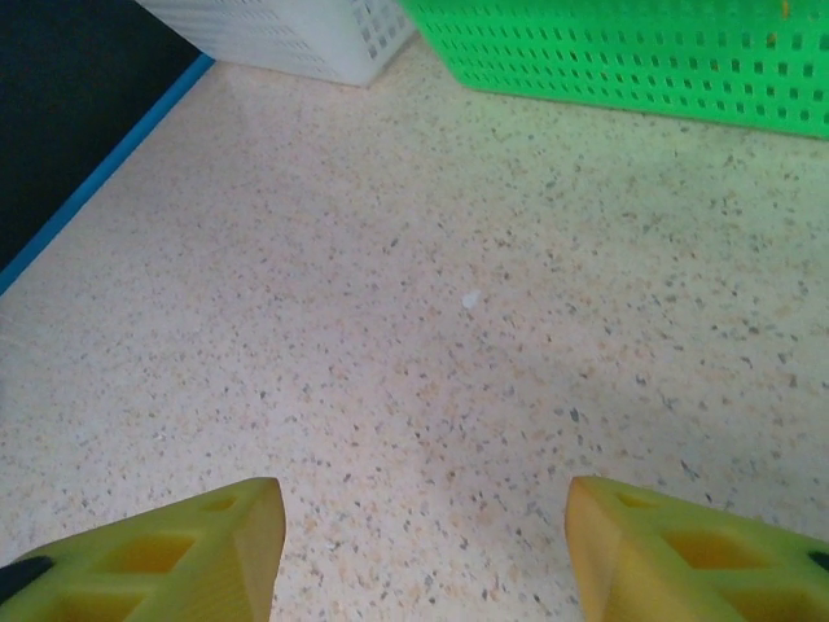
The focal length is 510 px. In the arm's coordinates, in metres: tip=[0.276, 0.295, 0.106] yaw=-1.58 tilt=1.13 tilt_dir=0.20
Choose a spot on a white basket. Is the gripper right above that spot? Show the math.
White basket: pixel (343, 42)
Where the gripper would land: (545, 579)
Offset right in the image ~ -0.072 m
Offset up in the image ~ 0.312 m
Image right, in the arm's axes = (cos(yaw), sin(yaw)) = (cos(-1.58), sin(-1.58)) = (-0.009, -1.000)
Image up, in the arm's axes = (-sin(yaw), cos(yaw)) = (1.000, -0.009)
Move = offset right * image right + offset up * image up = -0.072 * (-0.009, -1.000) + 0.312 * (1.000, -0.009) = (0.313, 0.069) m
Target = tip + move = (0.276, 0.295) + (0.313, 0.069) = (0.589, 0.364) m
Length of the move = sqrt(0.313**2 + 0.069**2) = 0.321 m
Lined up (within 0.02 m)? 0.321 >= 0.02, so no
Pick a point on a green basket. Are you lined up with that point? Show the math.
Green basket: pixel (727, 61)
Where the gripper would land: (545, 579)
Offset right in the image ~ 0.101 m
Offset up in the image ~ 0.150 m
Image right, in the arm's axes = (cos(yaw), sin(yaw)) = (cos(-1.58), sin(-1.58)) = (-0.009, -1.000)
Image up, in the arm's axes = (-sin(yaw), cos(yaw)) = (1.000, -0.009)
Move = offset right * image right + offset up * image up = 0.101 * (-0.009, -1.000) + 0.150 * (1.000, -0.009) = (0.149, -0.102) m
Target = tip + move = (0.276, 0.295) + (0.149, -0.102) = (0.425, 0.193) m
Length of the move = sqrt(0.149**2 + (-0.102)**2) = 0.181 m
Lined up (within 0.02 m)? 0.181 >= 0.02, so no
